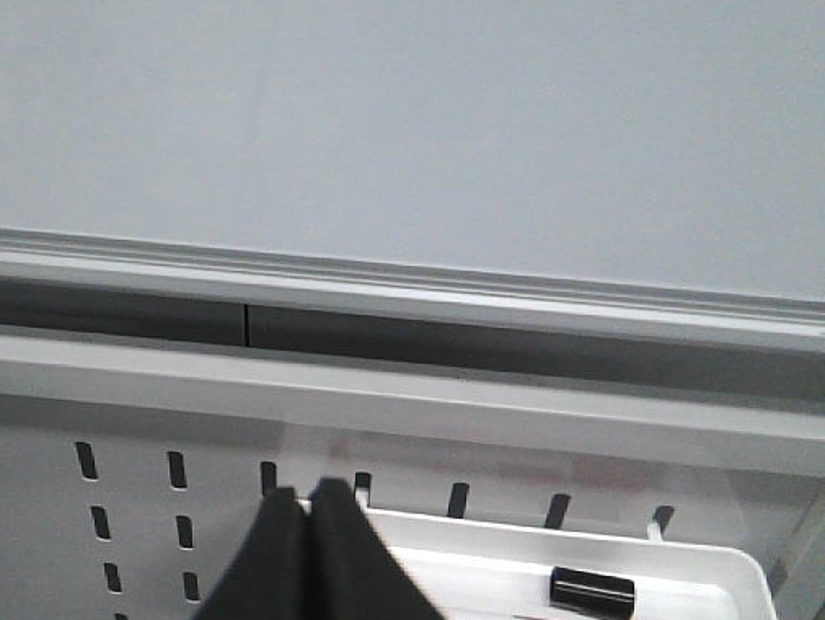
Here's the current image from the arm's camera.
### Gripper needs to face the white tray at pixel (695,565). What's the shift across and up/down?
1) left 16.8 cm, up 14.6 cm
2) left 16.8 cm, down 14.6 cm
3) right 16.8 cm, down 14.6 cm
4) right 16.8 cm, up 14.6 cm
3)

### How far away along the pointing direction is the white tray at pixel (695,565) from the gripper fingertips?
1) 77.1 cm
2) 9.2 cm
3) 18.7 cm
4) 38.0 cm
3)

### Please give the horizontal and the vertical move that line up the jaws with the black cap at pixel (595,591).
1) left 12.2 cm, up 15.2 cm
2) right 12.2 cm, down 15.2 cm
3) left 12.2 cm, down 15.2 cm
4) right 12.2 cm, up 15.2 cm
2)

